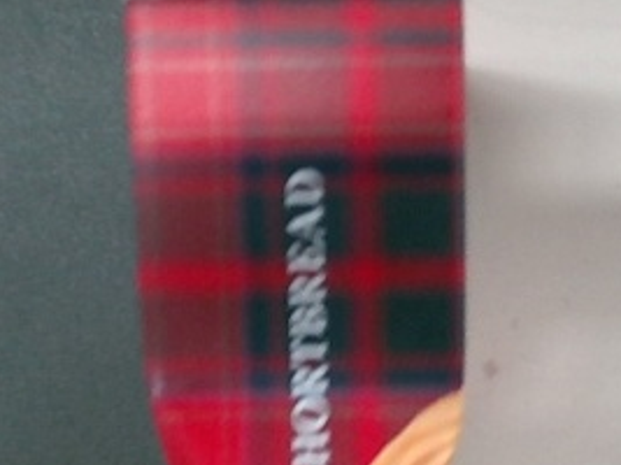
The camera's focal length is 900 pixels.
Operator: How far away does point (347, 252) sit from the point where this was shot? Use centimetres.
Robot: Approx. 9.8 cm.
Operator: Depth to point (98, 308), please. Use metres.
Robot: Approx. 0.218 m.
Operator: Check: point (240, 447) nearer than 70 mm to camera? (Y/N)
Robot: N.
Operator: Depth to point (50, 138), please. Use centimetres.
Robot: Approx. 21.4 cm.
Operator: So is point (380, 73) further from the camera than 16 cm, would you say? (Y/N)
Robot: N.
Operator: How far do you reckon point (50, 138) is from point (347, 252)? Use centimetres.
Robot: Approx. 13.4 cm.
